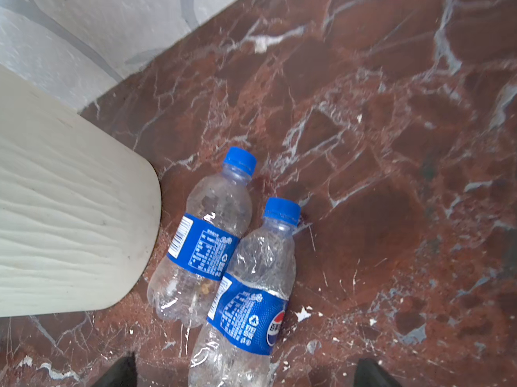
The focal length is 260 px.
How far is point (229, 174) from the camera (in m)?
0.244
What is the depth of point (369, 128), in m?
0.224
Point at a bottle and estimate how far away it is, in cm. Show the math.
Position in the image: (187, 274)
Opposite edges: (168, 319), (246, 151)
Size in the image = √((246 − 168)² + (319 − 151)²) = 185 px
True size ≈ 15.5 cm
Depth = focal length × true size / size in the image = 260 × 15.5 / 185 = 21.8 cm
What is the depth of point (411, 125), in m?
0.207
